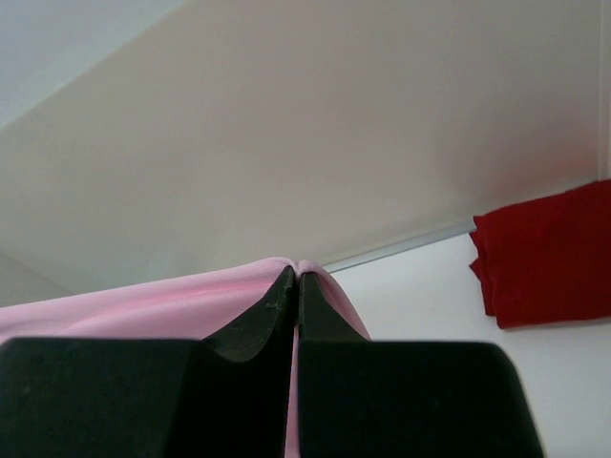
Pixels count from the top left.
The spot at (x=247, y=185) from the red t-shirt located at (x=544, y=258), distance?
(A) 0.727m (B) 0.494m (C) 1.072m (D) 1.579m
(B)

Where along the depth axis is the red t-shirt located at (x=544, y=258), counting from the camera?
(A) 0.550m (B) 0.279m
(A)

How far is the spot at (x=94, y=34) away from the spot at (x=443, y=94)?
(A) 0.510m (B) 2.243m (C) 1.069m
(A)

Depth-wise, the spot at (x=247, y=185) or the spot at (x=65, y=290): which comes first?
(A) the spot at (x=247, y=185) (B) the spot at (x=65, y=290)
(A)

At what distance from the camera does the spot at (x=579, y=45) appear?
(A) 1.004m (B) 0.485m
(B)

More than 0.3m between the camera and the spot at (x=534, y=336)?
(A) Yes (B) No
(A)

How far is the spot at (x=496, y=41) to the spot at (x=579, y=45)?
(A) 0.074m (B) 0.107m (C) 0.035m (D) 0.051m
(B)

